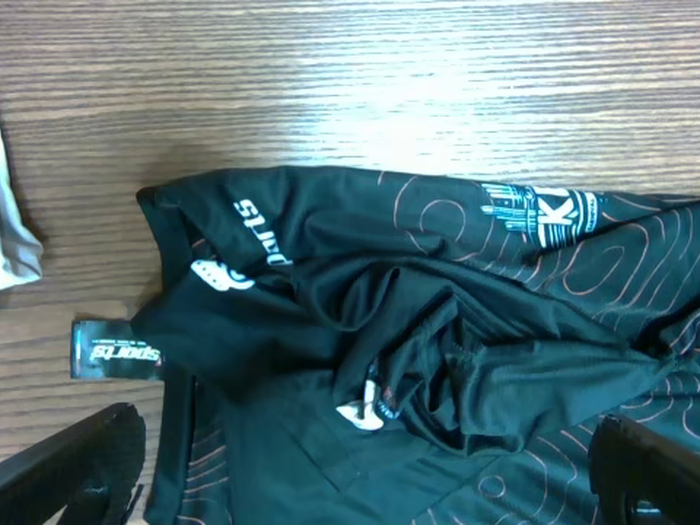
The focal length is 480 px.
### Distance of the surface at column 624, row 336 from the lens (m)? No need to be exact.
Around 0.26 m.

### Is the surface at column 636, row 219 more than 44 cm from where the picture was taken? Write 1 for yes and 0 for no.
0

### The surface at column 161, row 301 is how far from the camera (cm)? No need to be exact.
Roughly 23 cm.

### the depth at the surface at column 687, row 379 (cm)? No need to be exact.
I'd say 27 cm.

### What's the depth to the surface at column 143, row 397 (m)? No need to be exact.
About 0.25 m from the camera.

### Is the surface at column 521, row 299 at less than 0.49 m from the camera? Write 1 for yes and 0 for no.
1

